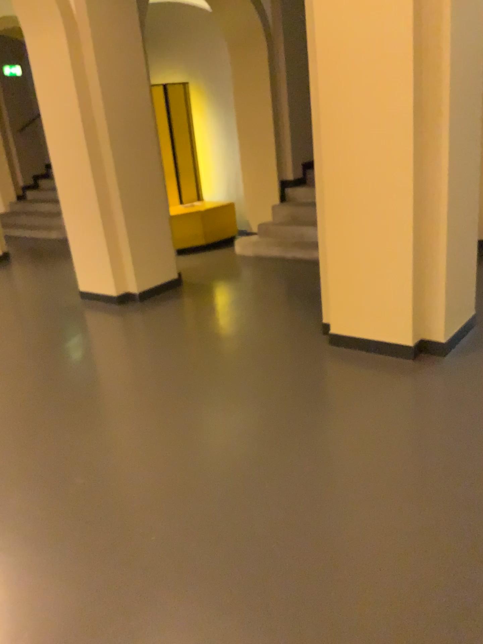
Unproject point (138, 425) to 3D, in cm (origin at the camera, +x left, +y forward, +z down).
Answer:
(53, 281, 57)

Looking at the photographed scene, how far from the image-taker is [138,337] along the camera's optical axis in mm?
4004

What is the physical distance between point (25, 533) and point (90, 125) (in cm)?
335

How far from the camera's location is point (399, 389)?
9.41 ft

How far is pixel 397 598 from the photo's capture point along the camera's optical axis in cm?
165

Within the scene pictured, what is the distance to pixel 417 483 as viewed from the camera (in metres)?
2.15

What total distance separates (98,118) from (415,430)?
3455mm

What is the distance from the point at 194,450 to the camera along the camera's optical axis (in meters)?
2.54

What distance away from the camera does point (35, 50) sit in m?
4.35

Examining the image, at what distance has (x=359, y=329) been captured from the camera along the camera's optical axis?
336 cm

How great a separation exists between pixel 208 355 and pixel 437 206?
167cm

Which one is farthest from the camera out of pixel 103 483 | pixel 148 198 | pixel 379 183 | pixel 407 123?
pixel 148 198

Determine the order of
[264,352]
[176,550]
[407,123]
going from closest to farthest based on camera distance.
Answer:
[176,550]
[407,123]
[264,352]

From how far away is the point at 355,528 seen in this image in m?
1.95

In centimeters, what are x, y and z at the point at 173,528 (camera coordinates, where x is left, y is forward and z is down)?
(25, 205, 80)

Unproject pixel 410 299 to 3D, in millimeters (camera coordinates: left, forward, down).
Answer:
(-959, 3064, -88)

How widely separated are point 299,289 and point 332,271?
137 cm

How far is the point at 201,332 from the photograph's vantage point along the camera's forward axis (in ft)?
13.1

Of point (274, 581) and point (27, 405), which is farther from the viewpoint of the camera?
point (27, 405)

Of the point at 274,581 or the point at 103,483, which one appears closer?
the point at 274,581

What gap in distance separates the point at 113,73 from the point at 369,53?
240cm

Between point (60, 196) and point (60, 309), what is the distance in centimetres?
102
